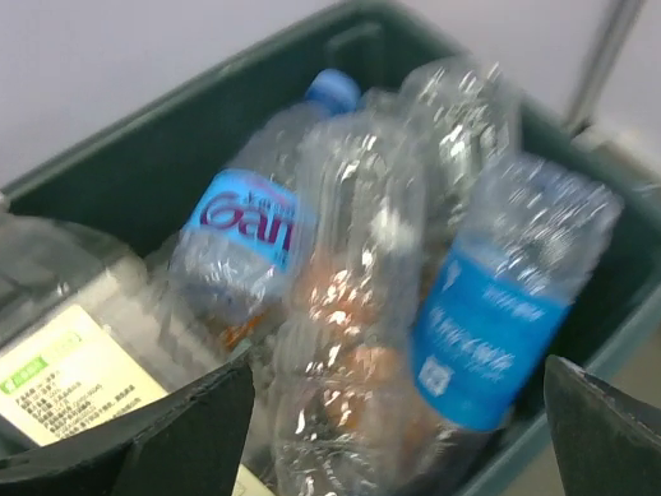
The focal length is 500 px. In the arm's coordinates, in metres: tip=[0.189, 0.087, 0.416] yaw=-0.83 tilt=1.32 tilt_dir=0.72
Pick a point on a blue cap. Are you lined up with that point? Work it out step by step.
Blue cap: at (333, 89)
Spot straight below the gripper: (390, 424)
Gap right in the image ≈ -0.036 m
Gap up in the image ≈ 0.208 m
Image right, in the arm's axes = (cos(yaw), sin(yaw)) = (cos(-0.83), sin(-0.83)) = (0.675, -0.738)
Image up, in the arm's axes = (-sin(yaw), cos(yaw)) = (0.738, 0.675)
Move = gap right × image right + gap up × image up = -0.036 × (0.675, -0.738) + 0.208 × (0.738, 0.675) = (0.129, 0.167) m
Goal = tip + move = (0.189, 0.087) + (0.129, 0.167) = (0.318, 0.254) m
Length of the move = √(0.129² + 0.167²) = 0.211 m
Lined up (within 0.02 m)? 0.211 ≥ 0.02, so no
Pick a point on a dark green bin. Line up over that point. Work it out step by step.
Dark green bin: at (133, 181)
Spot straight below the gripper: (390, 424)
Gap right in the image ≈ -0.153 m
Gap up in the image ≈ 0.148 m
Image right, in the arm's axes = (cos(yaw), sin(yaw)) = (cos(-0.83), sin(-0.83)) = (0.675, -0.738)
Image up, in the arm's axes = (-sin(yaw), cos(yaw)) = (0.738, 0.675)
Move = gap right × image right + gap up × image up = -0.153 × (0.675, -0.738) + 0.148 × (0.738, 0.675) = (0.006, 0.213) m
Goal = tip + move = (0.189, 0.087) + (0.006, 0.213) = (0.195, 0.300) m
Length of the move = √(0.006² + 0.213²) = 0.213 m
Lined up to begin with (within 0.02 m)? 0.213 ≥ 0.02, so no
